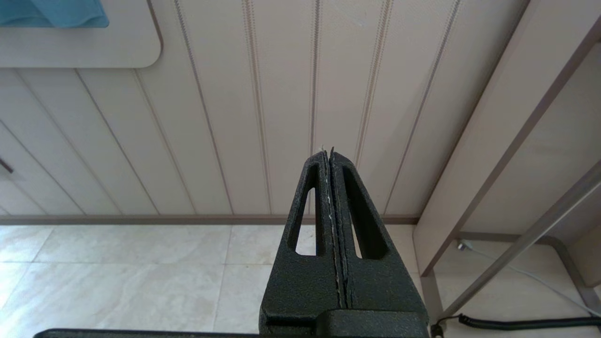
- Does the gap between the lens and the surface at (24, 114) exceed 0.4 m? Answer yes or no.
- yes
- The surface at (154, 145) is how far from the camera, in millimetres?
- About 748 mm from the camera.
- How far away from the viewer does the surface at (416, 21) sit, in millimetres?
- Roughly 541 mm from the viewpoint.
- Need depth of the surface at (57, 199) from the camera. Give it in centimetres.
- It's about 90.1 cm away.
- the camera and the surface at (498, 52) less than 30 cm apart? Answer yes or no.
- no
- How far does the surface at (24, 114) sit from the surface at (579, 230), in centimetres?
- That's roughly 145.9 cm.
